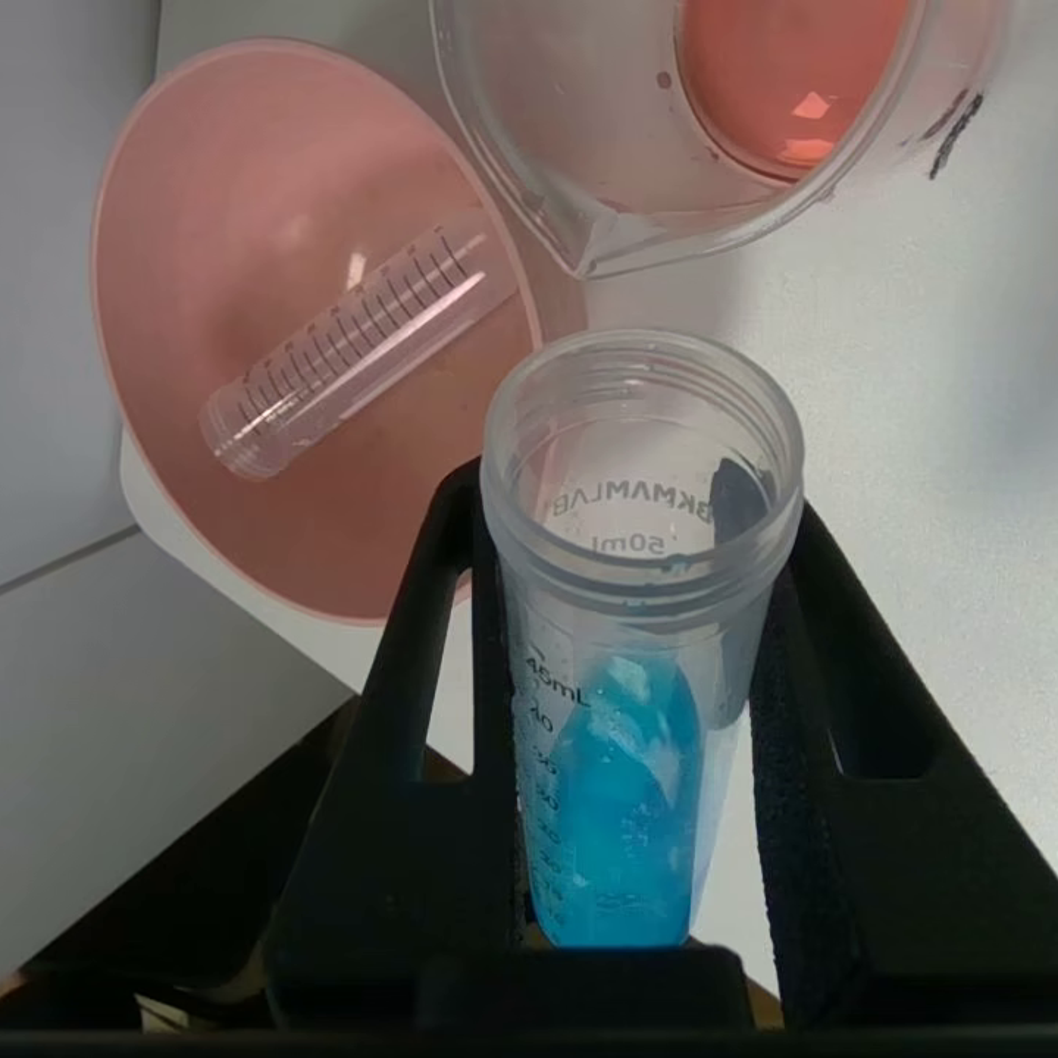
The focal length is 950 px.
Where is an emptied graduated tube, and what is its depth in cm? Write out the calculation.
Location: (441, 284)
Endpoints: (330, 308), (389, 386)
Apparent size = √((389 - 330)² + (386 - 308)²) = 98 px
Actual size ≈ 2.7 cm
Depth = focal length · actual size / apparent size = 950 · 2.7 / 98 = 26.2 cm
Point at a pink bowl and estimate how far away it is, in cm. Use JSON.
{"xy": [285, 166], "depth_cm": 27.0}
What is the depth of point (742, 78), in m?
0.234
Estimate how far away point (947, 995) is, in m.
0.063
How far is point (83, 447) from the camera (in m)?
0.395
